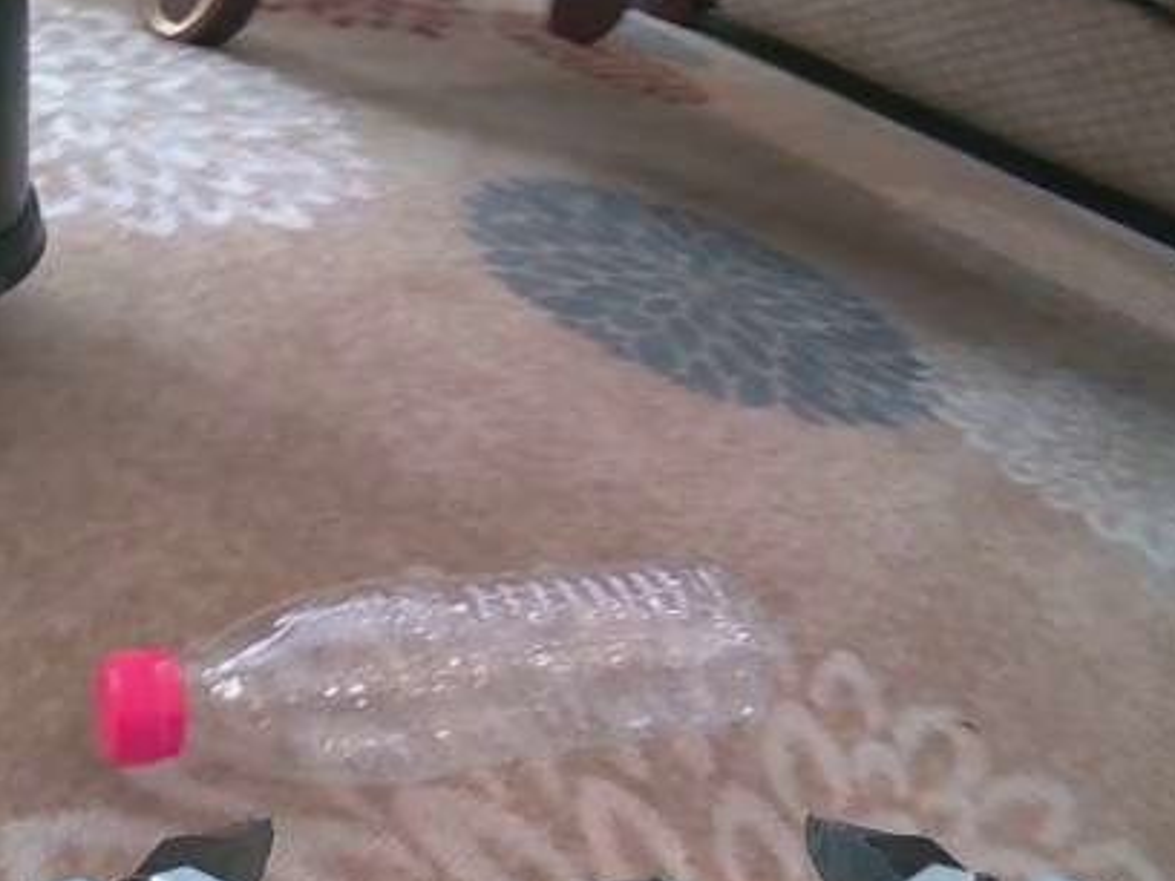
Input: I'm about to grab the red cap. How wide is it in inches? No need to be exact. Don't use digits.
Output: One inch
